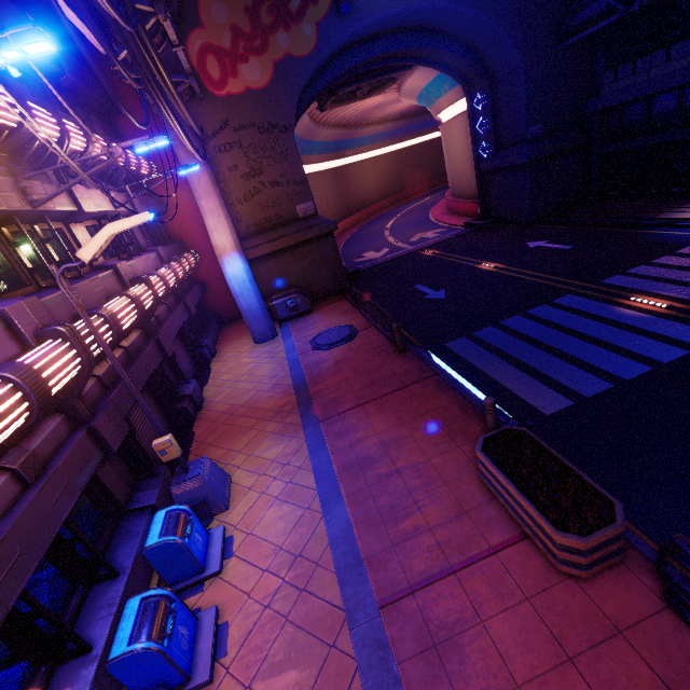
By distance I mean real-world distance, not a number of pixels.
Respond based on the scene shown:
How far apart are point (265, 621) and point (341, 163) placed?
51.1 m

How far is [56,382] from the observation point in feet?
18.2

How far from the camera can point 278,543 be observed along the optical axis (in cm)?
660

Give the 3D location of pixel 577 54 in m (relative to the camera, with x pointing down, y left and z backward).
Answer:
(-16.25, -13.00, -19.30)

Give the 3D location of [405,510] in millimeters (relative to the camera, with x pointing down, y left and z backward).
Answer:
(3086, -1136, -6434)

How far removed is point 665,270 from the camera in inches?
467

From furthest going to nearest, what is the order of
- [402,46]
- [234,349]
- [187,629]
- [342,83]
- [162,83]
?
[342,83] > [402,46] > [234,349] > [162,83] > [187,629]

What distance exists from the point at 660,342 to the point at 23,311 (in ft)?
45.3

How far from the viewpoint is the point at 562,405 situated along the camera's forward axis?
7.82 meters

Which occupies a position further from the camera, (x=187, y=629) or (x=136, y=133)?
(x=136, y=133)

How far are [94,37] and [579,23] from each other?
22.2 metres

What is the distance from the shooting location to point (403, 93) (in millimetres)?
29953

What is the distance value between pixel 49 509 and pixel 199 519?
307 centimetres

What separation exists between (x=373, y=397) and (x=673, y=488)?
249 inches

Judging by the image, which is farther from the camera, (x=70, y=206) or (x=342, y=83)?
(x=342, y=83)

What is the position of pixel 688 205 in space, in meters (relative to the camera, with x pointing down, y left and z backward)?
(-6.53, -16.06, -16.14)

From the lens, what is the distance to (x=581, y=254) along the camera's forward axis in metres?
15.2

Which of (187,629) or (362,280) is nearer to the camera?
(187,629)

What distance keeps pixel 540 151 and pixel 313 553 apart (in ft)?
77.4

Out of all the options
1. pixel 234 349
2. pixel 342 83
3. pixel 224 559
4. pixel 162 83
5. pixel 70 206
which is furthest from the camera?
pixel 342 83

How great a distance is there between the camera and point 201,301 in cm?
2072

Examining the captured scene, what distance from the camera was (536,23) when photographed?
18.2m

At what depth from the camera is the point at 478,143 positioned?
955 inches
